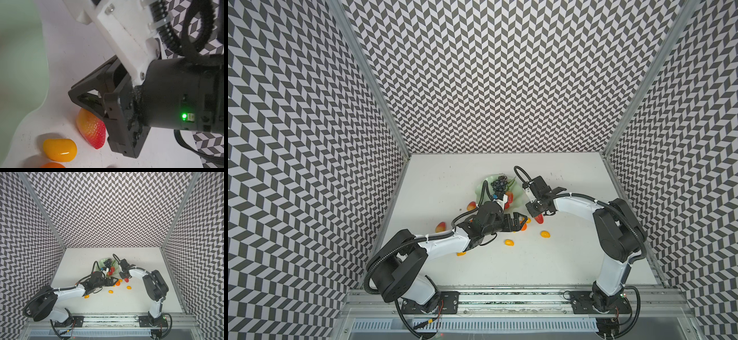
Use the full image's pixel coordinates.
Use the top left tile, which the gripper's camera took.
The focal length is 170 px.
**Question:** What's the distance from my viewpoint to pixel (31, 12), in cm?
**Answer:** About 15.7 cm from the camera.

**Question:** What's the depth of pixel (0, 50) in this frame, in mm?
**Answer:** It's 150 mm away.

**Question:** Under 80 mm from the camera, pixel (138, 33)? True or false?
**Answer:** False.

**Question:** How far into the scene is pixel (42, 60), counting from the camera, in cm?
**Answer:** Its depth is about 14.5 cm.

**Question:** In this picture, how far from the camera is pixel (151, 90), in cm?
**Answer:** Maybe 14.0 cm.

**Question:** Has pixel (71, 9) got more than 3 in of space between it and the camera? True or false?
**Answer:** True.

